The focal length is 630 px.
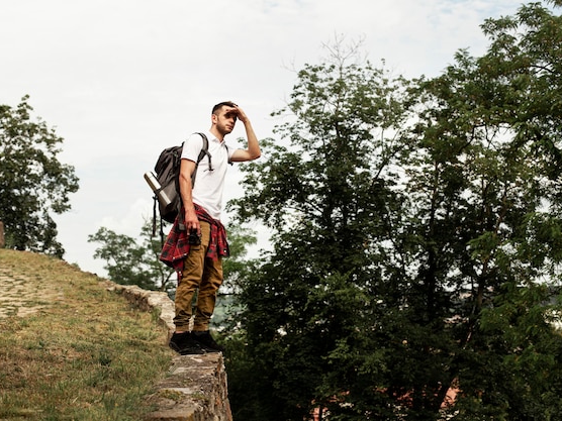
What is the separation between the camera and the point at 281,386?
1905 cm

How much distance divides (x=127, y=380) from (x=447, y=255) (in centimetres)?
1750

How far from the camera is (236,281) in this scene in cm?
2420

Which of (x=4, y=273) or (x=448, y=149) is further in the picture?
(x=448, y=149)

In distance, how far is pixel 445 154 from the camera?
18298 mm

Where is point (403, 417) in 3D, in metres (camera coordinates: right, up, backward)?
(3.69, -6.23, -18.83)

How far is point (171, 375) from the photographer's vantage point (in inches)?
183

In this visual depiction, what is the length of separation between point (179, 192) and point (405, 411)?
1555 centimetres

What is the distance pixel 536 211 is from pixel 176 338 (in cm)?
1208

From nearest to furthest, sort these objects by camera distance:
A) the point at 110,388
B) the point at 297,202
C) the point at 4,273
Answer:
1. the point at 110,388
2. the point at 4,273
3. the point at 297,202

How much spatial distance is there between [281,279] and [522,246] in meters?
8.24

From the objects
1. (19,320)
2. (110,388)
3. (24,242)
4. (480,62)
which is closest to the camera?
(110,388)

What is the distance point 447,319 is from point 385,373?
3813mm

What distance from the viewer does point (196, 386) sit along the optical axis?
4.32 m

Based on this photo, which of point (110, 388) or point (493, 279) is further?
point (493, 279)

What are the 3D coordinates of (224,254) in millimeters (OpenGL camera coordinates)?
(-479, -380, -5330)

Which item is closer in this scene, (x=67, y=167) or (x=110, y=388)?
(x=110, y=388)

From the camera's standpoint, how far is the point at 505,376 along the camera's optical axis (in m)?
18.7

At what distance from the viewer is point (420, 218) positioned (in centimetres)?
2113

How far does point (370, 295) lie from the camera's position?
19146 millimetres

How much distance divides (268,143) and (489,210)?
7640 mm

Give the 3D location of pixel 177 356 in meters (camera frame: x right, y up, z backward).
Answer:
(-0.91, -1.29, -5.48)

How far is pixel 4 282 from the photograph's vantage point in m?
12.9
